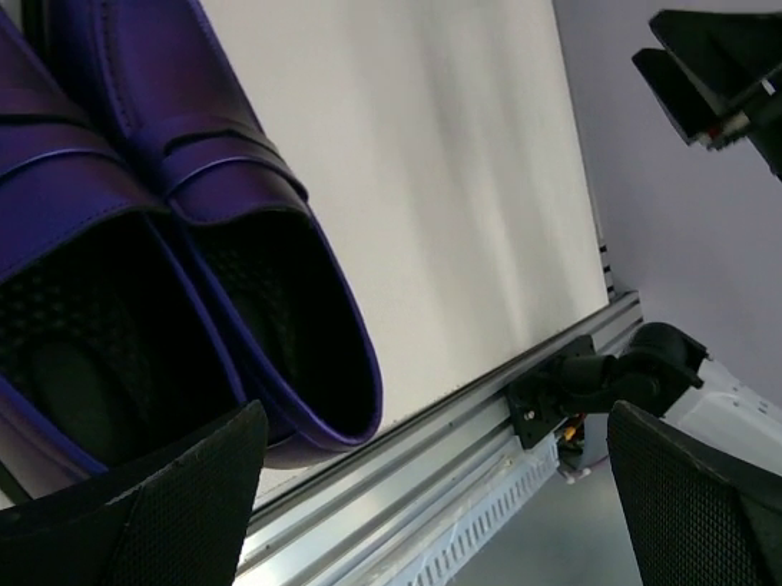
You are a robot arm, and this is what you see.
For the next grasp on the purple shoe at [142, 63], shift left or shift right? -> That's left.
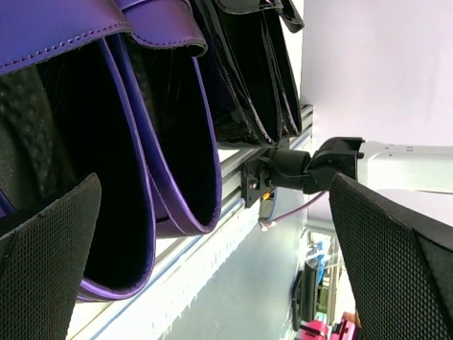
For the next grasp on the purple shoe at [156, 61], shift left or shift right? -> That's left.
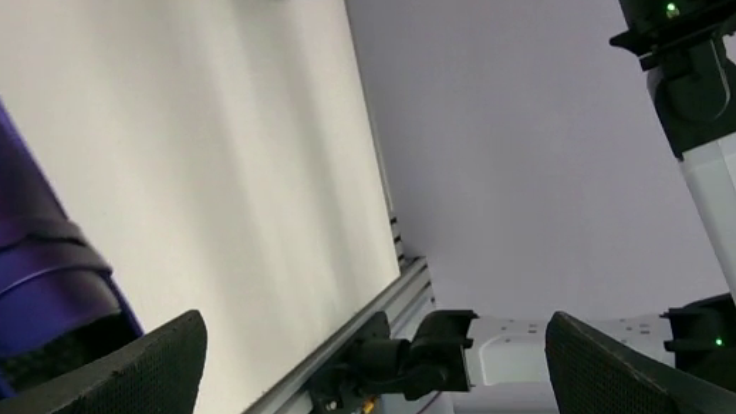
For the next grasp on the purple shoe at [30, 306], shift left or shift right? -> That's left.
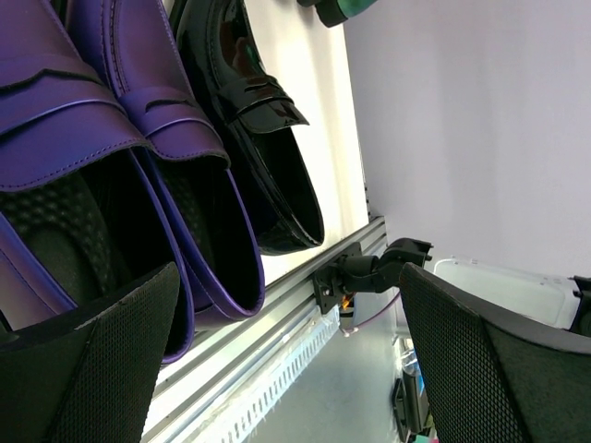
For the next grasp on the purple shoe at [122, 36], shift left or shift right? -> That's left.
